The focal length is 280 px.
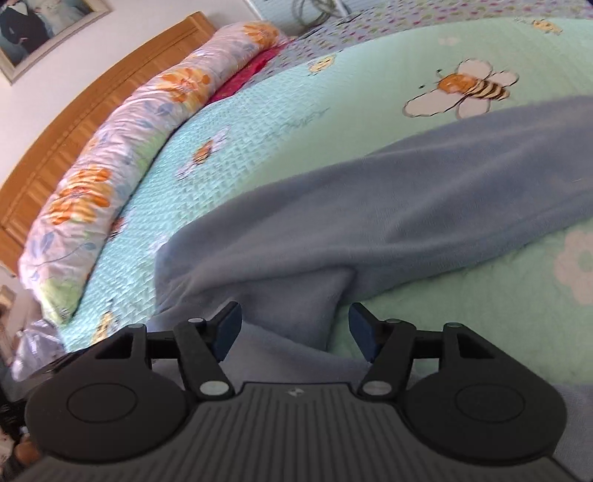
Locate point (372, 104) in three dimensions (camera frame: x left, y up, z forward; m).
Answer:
(-0.105, 0.196, 0.348)

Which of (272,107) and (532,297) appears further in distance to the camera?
(272,107)

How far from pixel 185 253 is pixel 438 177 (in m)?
0.279

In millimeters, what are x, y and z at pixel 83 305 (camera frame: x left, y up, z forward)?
(522, -154, 510)

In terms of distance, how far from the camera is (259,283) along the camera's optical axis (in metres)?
0.217

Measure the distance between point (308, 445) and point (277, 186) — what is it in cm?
25.3

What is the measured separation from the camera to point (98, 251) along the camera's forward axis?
613 millimetres

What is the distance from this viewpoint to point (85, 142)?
878mm

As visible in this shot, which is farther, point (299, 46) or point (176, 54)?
point (176, 54)

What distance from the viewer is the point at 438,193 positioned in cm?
18.2

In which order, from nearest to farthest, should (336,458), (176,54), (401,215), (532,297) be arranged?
1. (336,458)
2. (532,297)
3. (401,215)
4. (176,54)

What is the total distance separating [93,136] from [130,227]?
1.367 ft

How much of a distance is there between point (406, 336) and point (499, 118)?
252 mm

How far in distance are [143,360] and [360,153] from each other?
0.947 feet

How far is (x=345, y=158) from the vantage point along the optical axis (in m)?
0.303

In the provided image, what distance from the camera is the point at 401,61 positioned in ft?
1.294

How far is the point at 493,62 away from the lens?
10.42 inches

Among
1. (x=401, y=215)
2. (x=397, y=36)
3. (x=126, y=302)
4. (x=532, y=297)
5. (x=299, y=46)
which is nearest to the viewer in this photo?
(x=532, y=297)

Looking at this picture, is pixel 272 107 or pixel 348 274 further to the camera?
pixel 272 107

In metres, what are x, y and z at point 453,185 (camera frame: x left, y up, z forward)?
(-0.114, 0.042, 0.178)

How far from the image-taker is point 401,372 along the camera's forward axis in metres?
0.062

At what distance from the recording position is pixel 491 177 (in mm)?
161

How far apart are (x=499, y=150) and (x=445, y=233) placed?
95 mm
